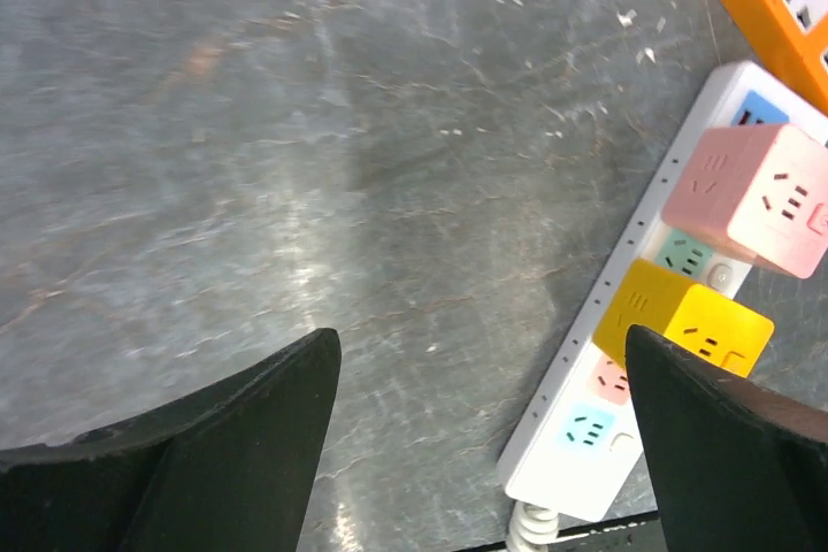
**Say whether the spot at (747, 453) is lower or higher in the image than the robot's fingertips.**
In the image, the spot at (747, 453) appears lower than the robot's fingertips.

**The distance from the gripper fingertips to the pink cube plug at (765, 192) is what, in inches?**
6.6 in from the fingertips.

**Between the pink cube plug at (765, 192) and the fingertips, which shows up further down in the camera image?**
The fingertips are further down in the camera image.

